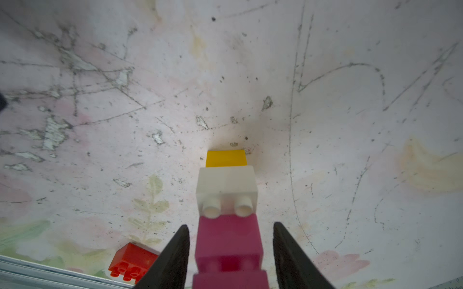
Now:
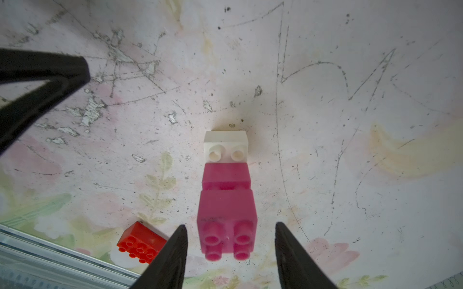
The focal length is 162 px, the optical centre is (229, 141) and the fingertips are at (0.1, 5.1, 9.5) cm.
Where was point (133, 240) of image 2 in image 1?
[125, 265]
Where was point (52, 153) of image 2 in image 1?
[16, 181]
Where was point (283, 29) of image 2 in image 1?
[305, 18]
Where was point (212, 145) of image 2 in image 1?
[208, 196]
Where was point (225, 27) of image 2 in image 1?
[222, 18]
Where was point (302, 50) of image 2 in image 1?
[329, 49]
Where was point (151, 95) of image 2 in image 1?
[127, 111]
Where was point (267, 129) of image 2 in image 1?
[277, 147]
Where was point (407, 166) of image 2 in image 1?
[440, 181]
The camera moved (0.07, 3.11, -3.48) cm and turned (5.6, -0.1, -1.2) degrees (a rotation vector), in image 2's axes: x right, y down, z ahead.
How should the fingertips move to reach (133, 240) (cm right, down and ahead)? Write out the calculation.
In image 1: (125, 265)
Lens distortion: small
With the camera's turn undone = (125, 265) rotated by (-5.6, 0.1, 1.2) degrees = (114, 290)
Shift in y = 290 - 240 = 50 px
Pixels from centre = 290 - 141 = 149 px
Depth = (focal length × move down - pixels from centre × move ahead) / shift = (162 × 3.11 - 149 × (-3.48)) / 50 = (503.82 - (-518.52)) / 50 = 1022.34 / 50 = 20.4 cm
Right of the camera ≈ -12.1 cm
Down from the camera ≈ 11.6 cm
From the fingertips = (right, down, depth) - fingertips = (-12.1, 11.6, 20.4) - (0.1, 5.1, 9.5) = (-12.2, 6.5, 10.9) cm
Would closing now pinch that exact spot? no
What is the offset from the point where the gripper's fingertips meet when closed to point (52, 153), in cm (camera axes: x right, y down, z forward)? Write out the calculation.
In image 1: (16, 181)
Lens distortion: small
With the camera's turn undone = (16, 181) rotated by (-5.6, 0.1, 1.2) degrees = (10, 193)
Shift in x = 10 - 52 = -42 px
Pixels from centre = 10 - 229 = -219 px
Depth = (focal length × move right - pixels from centre × move ahead) / shift = (162 × 0.07 - (-219) × (-3.48)) / (-42) = (11.34 - 762.12) / (-42) = -750.78 / (-42) = 17.9 cm
Right of the camera = (x - centre x) × depth / focal length = (52 - 229) × 17.9 / 162 = -19.6 cm
Down from the camera = (y - centre y) × depth / focal length = (153 - 141) × 17.9 / 162 = 1.3 cm
From the fingertips = (right, down, depth) - fingertips = (-19.6, 1.3, 17.9) - (0.1, 5.1, 9.5) = (-19.7, -3.8, 8.4) cm
Would closing now pinch that exact spot? no
